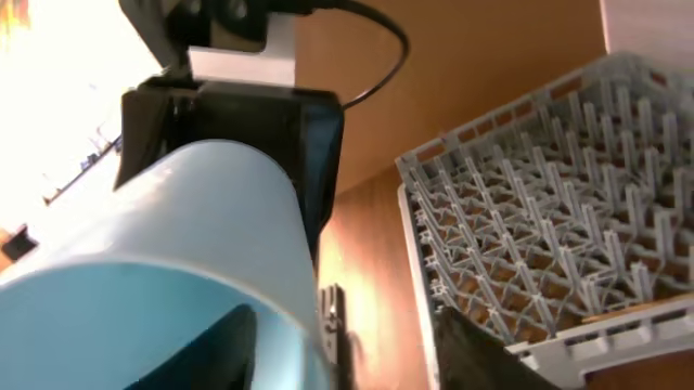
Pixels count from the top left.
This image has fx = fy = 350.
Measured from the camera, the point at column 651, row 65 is 0.588 m away.
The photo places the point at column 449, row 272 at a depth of 0.593 m.
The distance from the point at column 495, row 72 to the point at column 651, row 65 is 0.297 m.
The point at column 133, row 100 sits 0.161 m from the camera.
